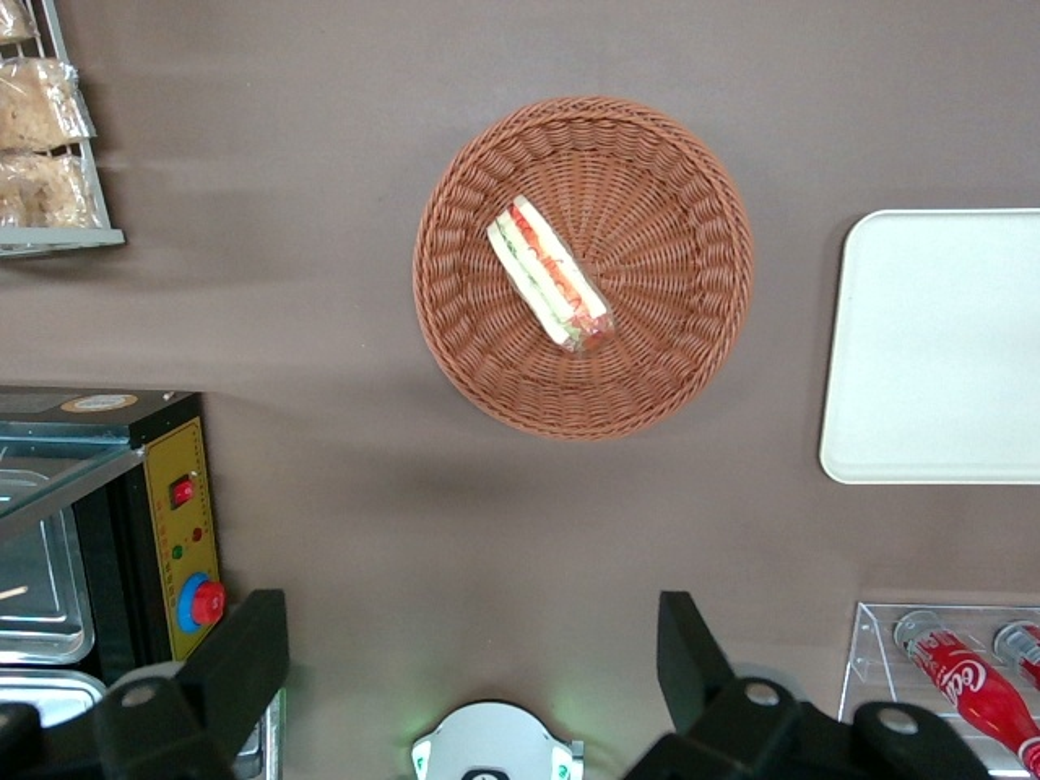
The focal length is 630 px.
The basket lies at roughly 58.7cm from the camera.
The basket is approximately 29.2cm in width.
